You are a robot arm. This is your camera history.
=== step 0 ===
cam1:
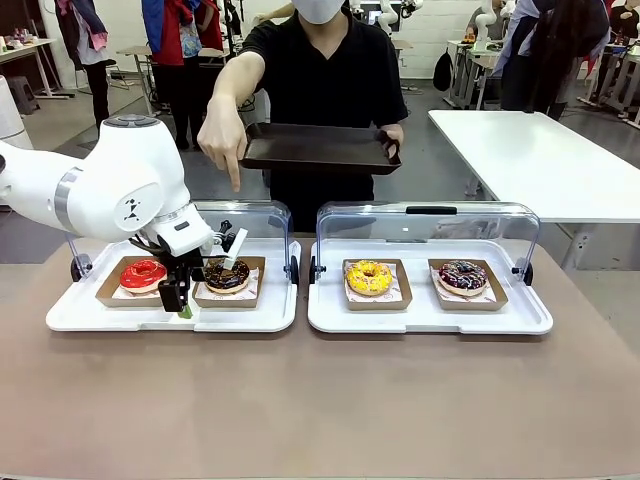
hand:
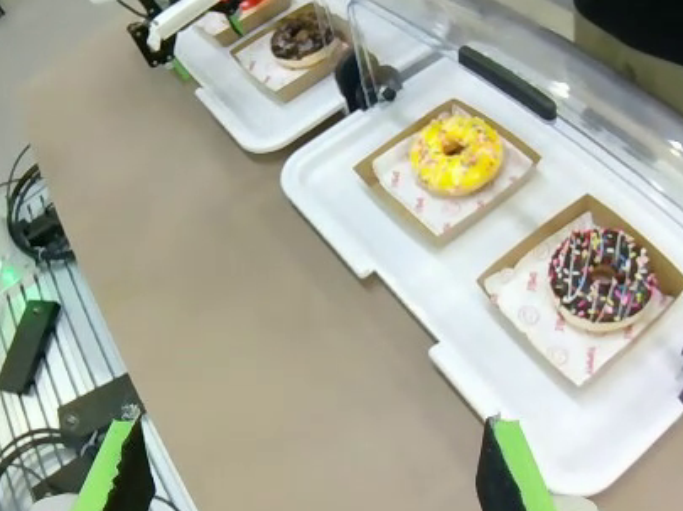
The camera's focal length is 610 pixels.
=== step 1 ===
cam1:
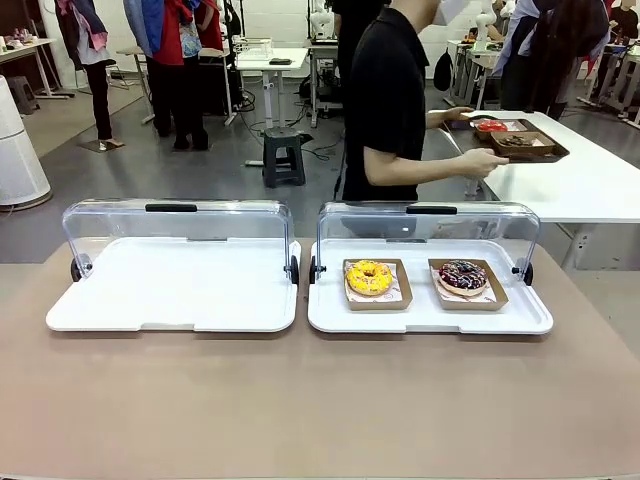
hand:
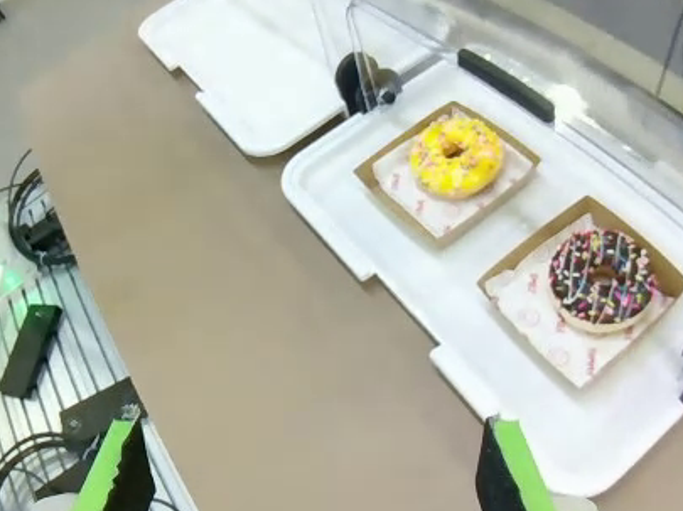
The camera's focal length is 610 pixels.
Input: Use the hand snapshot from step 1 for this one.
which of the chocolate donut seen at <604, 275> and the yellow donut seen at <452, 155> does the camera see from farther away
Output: The yellow donut
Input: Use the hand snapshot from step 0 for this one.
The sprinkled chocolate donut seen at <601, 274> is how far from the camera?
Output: 19.0 in
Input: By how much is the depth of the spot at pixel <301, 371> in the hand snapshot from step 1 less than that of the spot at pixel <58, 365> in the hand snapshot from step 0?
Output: 9.7 in
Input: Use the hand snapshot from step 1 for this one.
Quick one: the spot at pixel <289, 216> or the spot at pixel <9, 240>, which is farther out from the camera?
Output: The spot at pixel <9, 240>
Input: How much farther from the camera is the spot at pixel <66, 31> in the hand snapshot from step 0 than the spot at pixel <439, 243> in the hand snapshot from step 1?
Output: 88.8 in
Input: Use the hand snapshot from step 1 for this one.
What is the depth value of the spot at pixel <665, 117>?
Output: 15.4 in
